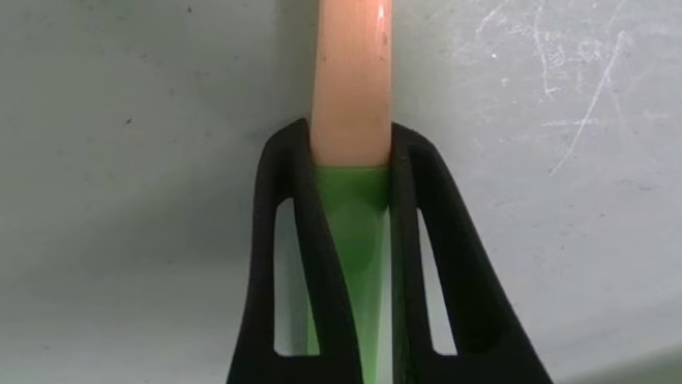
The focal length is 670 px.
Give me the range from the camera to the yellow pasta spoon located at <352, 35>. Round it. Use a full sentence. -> Along the camera's viewing axis, the yellow pasta spoon located at <352, 35> is 10 cm out.
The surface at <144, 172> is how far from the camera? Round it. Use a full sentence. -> The estimated depth of the surface at <144, 172> from the camera is 12 cm.
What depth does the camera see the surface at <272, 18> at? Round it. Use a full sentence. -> The z-distance from the camera to the surface at <272, 18> is 11 cm.
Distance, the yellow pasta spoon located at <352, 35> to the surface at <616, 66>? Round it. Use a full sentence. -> The estimated distance from the surface at <616, 66> to the yellow pasta spoon located at <352, 35> is 5 cm.
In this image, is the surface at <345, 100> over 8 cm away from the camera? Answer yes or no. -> yes
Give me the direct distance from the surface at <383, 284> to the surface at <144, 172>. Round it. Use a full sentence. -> Measured point to point, the surface at <383, 284> and the surface at <144, 172> are 5 cm apart.
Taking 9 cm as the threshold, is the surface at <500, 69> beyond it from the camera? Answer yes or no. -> yes
